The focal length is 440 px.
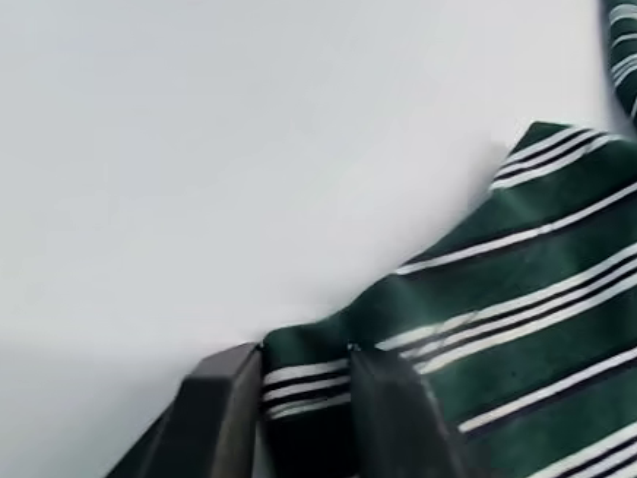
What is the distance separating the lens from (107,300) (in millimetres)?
95

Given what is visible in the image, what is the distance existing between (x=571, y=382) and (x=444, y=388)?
0.031 m

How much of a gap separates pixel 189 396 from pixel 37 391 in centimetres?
4.1

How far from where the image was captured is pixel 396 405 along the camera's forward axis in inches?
2.57

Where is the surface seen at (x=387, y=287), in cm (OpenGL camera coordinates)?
(1.6, -1.1, -10.1)

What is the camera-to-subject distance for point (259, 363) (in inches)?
3.43

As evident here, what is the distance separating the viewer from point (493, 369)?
0.099 meters

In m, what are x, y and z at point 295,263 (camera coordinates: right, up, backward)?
(-0.006, -0.006, -0.112)

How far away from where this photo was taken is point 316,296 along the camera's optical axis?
109 mm

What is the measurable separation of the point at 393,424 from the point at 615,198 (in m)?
0.094

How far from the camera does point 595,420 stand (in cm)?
9.7

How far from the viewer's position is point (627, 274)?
0.371 feet

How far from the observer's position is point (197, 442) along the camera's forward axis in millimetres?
57

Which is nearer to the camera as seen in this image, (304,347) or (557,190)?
(304,347)

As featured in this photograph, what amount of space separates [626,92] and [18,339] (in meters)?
0.214

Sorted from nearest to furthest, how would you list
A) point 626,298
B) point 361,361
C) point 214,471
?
point 214,471 → point 361,361 → point 626,298

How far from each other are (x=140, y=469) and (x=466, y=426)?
68mm

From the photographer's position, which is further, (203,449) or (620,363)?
(620,363)

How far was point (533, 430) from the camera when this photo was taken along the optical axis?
0.094 metres

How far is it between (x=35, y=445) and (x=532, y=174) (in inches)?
5.25

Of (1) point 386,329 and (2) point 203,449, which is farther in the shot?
(1) point 386,329

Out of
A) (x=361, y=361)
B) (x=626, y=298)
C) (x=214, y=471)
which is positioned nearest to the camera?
(x=214, y=471)

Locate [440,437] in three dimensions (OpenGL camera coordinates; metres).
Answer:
(0.017, -0.028, -0.060)
